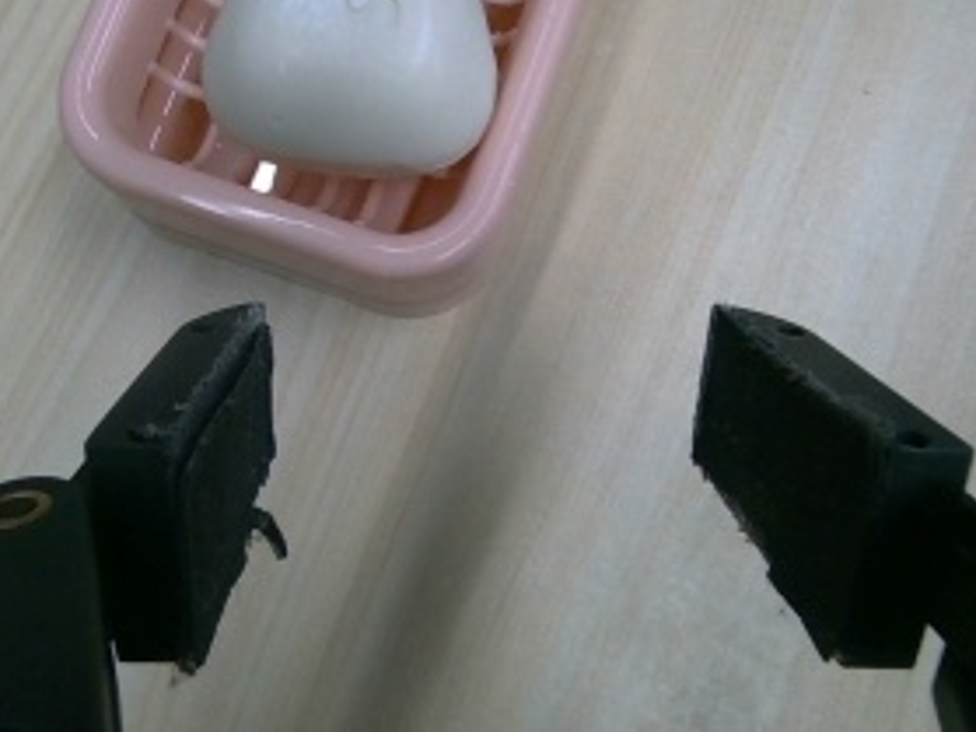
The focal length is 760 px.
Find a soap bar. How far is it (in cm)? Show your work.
Pixel: (351, 61)
Edge pixels: (211, 33), (488, 33)
Apparent size = 488 − 211 = 277 px
Actual size ≈ 4.6 cm
Depth = focal length × actual size / apparent size = 760 × 4.6 / 277 = 12.6 cm
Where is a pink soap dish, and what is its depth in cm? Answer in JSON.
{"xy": [386, 239], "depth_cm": 13.2}
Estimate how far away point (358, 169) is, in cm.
13.1
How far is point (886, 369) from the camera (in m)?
0.158
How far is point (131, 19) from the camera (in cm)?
14.3
